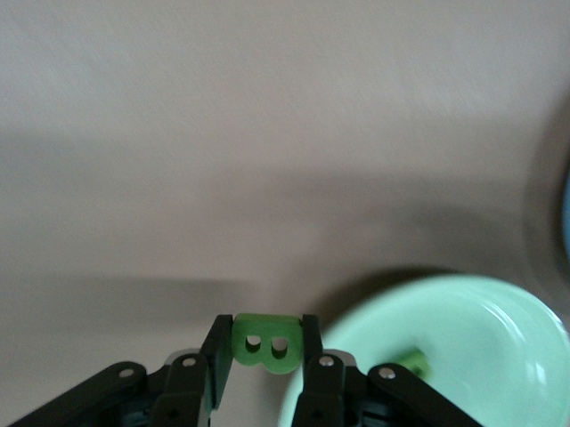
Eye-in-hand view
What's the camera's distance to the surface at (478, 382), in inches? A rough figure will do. 9 inches.
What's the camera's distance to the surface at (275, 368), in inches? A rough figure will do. 6 inches.
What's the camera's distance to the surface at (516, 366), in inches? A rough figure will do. 9 inches.
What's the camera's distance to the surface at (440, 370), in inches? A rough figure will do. 9 inches.
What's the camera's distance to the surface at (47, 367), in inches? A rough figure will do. 8 inches.
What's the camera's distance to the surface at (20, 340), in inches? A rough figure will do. 8 inches.
